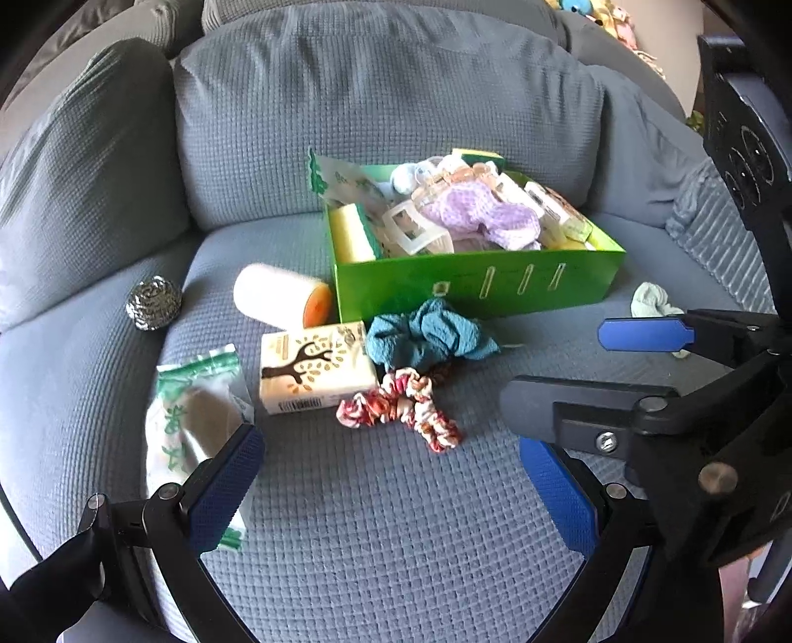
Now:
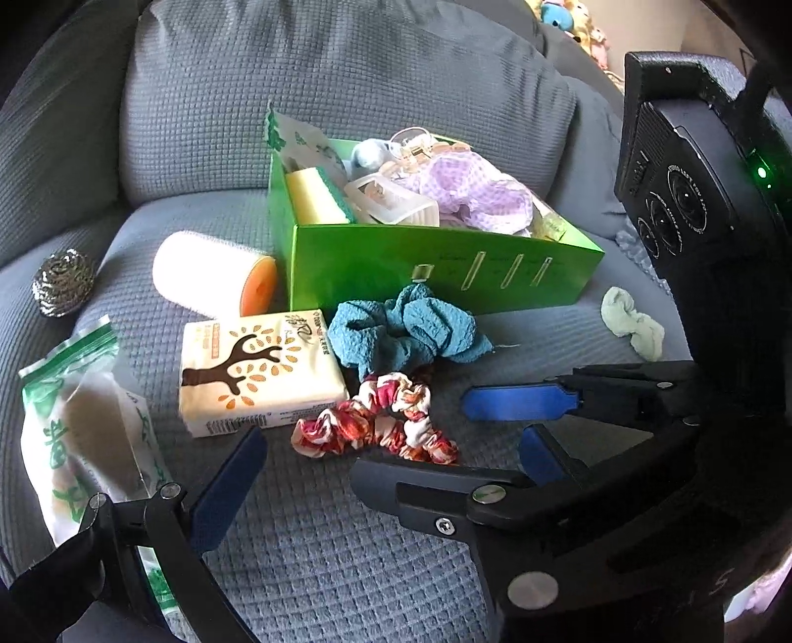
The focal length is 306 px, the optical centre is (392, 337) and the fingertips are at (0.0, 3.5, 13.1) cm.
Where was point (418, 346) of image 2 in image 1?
[432, 348]
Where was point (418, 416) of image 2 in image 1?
[423, 399]
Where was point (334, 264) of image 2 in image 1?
[369, 288]
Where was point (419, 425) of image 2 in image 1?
[425, 406]
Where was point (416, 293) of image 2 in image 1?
[433, 306]
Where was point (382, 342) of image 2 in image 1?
[403, 345]
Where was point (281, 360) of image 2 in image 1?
[332, 360]
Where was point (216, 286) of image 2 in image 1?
[283, 305]
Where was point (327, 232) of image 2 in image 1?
[359, 267]
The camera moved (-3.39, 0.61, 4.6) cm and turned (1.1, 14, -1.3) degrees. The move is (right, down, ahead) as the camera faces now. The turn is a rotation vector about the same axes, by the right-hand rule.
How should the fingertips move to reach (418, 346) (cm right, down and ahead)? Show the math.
Same point in image 1: (432, 348)
Lens distortion: small
With the camera's turn undone = (432, 348) rotated by (-1.1, -14, 1.3) degrees = (357, 354)
Shift in x = 357 − 418 = -61 px
Pixels from centre = 357 − 392 = -35 px
Depth = (focal length × move right − pixels from centre × move ahead) ÷ shift = (306 × (-3.39) − (-35) × 4.6) ÷ (-61) = (-1037.34 − (-161)) ÷ (-61) = -876.34 ÷ (-61) = 14.4 cm
Right of the camera = (x − centre x) × depth ÷ focal length = (418 − 392) × 14.4 ÷ 306 = 1.2 cm
Down from the camera = (y − centre y) × depth ÷ focal length = (346 − 337) × 14.4 ÷ 306 = 0.4 cm
From the fingertips = (right, down, depth) − fingertips = (1.2, 0.4, 14.4) − (0.0, 3.5, 13.1) = (1.2, -3.1, 1.3) cm
Between the fingers? no
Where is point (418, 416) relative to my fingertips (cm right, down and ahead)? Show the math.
Same point in image 1: (423, 399)
Lens distortion: small
With the camera's turn undone = (423, 399) rotated by (-1.1, -14, 1.3) degrees = (346, 405)
Shift in x = 346 − 418 = -72 px
Pixels from centre = 346 − 392 = -46 px
Depth = (focal length × move right − pixels from centre × move ahead) ÷ shift = (306 × (-3.39) − (-46) × 4.6) ÷ (-72) = (-1037.34 − (-211.6)) ÷ (-72) = -825.74 ÷ (-72) = 11.5 cm
Right of the camera = (x − centre x) × depth ÷ focal length = (418 − 392) × 11.5 ÷ 306 = 1.0 cm
Down from the camera = (y − centre y) × depth ÷ focal length = (416 − 337) × 11.5 ÷ 306 = 3.0 cm
From the fingertips = (right, down, depth) − fingertips = (1.0, 3.0, 11.5) − (0.0, 3.5, 13.1) = (1.0, -0.5, -1.6) cm
Between the fingers? yes
